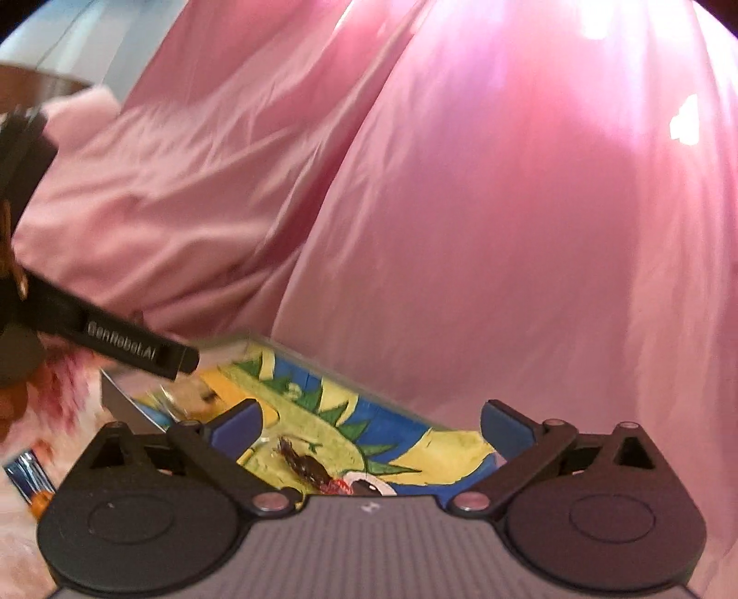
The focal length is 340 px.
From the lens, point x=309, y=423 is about 361 millimetres away.
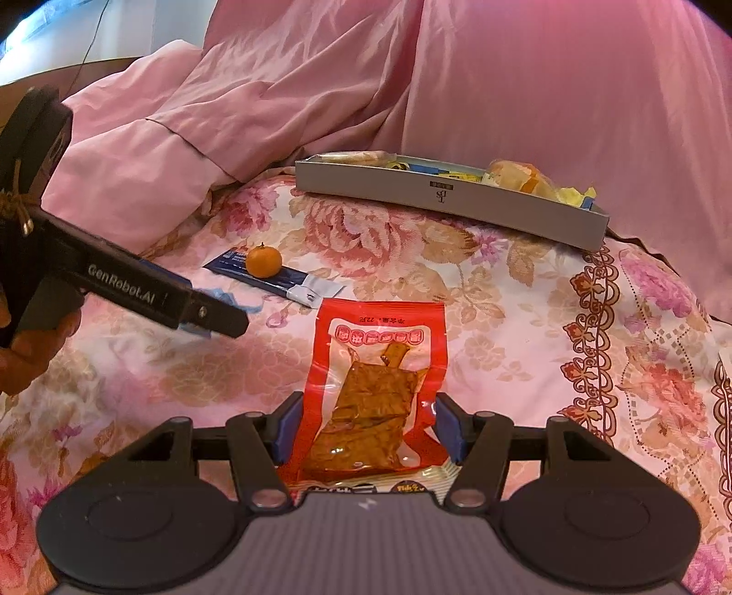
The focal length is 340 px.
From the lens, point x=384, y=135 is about 539 millimetres away.
